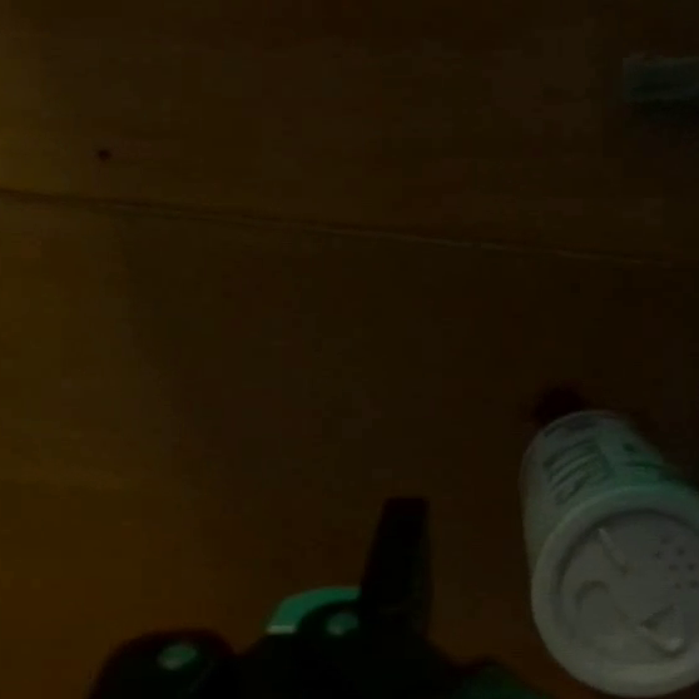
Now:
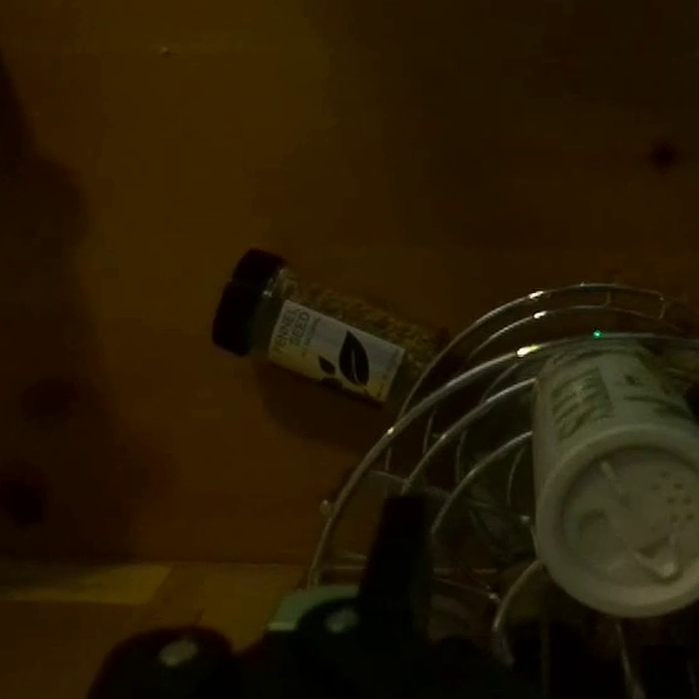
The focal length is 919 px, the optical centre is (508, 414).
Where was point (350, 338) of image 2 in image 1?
out of view
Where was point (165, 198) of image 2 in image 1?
out of view
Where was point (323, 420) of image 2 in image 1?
out of view
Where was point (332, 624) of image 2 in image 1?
on the gripper
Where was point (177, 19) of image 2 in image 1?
out of view
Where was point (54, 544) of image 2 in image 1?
out of view
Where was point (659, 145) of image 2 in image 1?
hidden
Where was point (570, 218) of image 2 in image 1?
out of view
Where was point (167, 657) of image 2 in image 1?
on the gripper
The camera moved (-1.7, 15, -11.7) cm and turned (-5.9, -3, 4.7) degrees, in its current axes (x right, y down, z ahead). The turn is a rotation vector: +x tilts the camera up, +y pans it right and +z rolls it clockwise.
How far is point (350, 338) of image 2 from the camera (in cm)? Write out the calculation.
In image 1: out of view, so can't triangulate
Depth ≈ 37.2 cm
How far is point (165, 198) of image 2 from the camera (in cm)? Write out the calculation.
In image 1: out of view, so can't triangulate
Depth ≈ 39.9 cm
